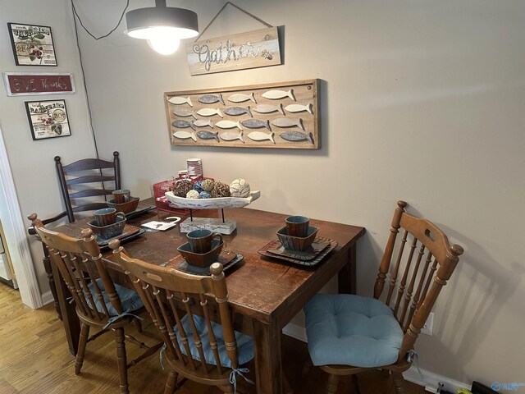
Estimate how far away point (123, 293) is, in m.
1.76
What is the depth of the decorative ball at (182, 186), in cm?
178.1
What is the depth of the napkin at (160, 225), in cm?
187.3
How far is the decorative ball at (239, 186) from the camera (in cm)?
168.1
